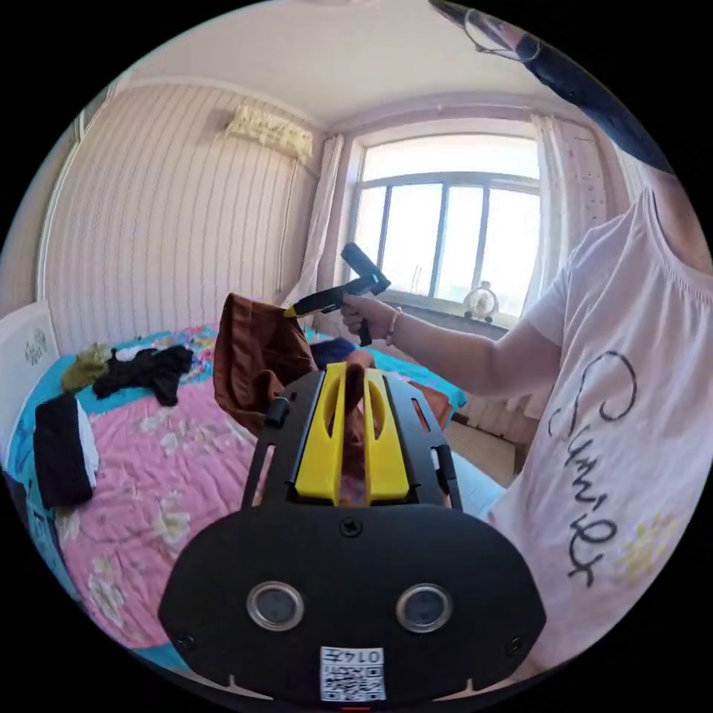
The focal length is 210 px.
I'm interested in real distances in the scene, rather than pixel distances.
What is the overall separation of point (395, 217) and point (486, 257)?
3.121ft

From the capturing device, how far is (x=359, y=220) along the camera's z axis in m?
1.95

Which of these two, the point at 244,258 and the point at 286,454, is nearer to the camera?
the point at 286,454

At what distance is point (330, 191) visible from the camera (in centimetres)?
169.1

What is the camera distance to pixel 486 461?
4.092 ft

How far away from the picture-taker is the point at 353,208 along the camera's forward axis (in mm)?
1882

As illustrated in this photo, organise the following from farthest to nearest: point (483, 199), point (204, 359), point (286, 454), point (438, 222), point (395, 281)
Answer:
point (395, 281) > point (438, 222) > point (483, 199) > point (204, 359) > point (286, 454)

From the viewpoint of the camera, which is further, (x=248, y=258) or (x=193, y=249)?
(x=248, y=258)

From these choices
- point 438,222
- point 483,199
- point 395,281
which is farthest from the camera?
point 395,281

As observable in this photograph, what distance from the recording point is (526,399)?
1.22 metres

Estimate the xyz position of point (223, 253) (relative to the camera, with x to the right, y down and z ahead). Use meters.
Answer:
(-1.193, -0.977, 1.464)

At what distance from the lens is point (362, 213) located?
6.251ft

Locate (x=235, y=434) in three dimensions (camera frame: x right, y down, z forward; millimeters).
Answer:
(-373, 213, 544)

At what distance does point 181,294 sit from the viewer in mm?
1278

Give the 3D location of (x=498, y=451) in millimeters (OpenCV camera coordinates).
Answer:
(1119, 694, 1345)

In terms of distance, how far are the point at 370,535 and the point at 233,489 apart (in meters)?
0.50

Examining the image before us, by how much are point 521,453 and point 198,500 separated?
1976 mm

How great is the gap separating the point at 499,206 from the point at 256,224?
2144 millimetres

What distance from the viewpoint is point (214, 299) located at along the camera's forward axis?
5.086 feet

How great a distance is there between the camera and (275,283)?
79.77 inches

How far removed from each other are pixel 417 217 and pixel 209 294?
1.99m

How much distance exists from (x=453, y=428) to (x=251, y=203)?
273.1 centimetres

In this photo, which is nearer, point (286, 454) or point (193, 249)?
point (286, 454)
